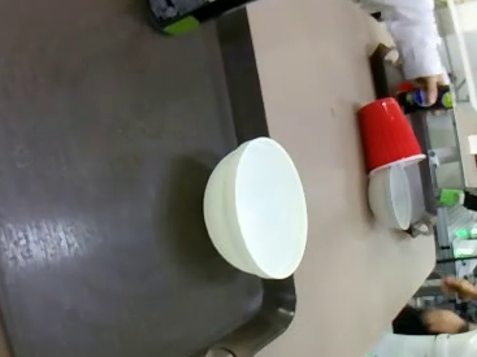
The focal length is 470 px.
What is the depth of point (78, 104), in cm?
27.0
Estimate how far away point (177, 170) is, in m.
0.351
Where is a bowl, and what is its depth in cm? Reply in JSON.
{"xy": [254, 197], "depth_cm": 34.7}
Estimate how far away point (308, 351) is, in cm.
52.4
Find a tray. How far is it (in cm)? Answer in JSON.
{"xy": [103, 117], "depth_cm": 28.7}
